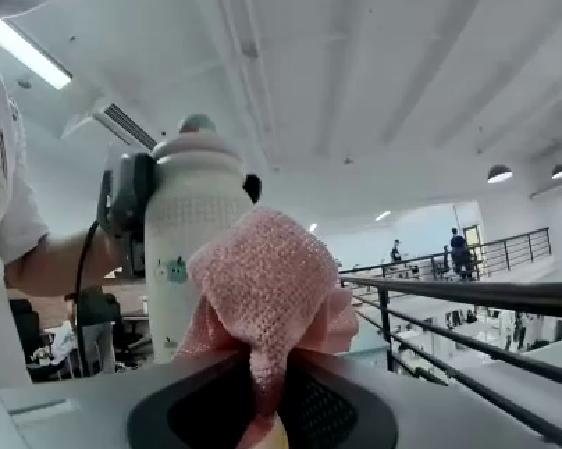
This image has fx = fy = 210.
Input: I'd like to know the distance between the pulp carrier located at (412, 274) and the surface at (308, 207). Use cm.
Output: not visible
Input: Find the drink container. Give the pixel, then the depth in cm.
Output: (187, 223), 12 centimetres
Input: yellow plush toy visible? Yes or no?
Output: no
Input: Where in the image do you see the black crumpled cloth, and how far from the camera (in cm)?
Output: not in frame
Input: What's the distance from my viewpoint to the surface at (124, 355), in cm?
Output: 263
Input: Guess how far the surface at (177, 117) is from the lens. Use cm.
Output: 269
